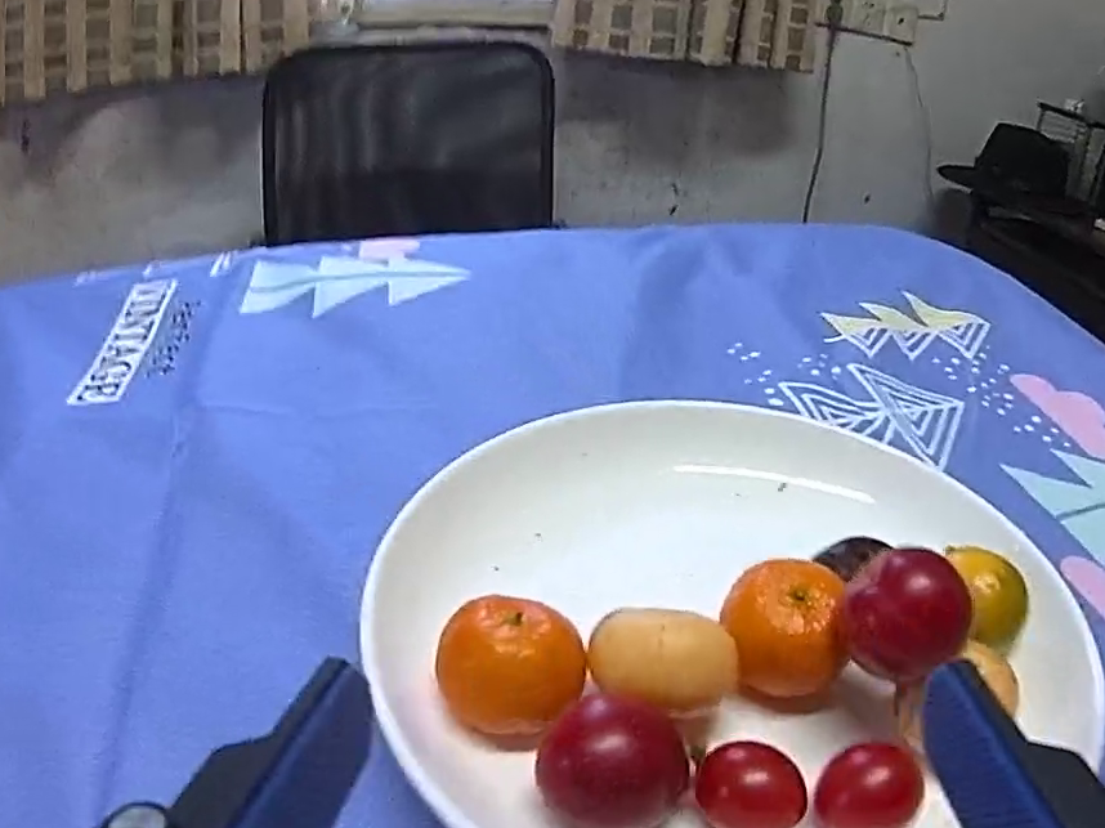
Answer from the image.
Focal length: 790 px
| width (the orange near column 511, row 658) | 44 millimetres |
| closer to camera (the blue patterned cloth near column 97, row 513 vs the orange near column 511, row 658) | The orange |
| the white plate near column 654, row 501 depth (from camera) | 341 millimetres |
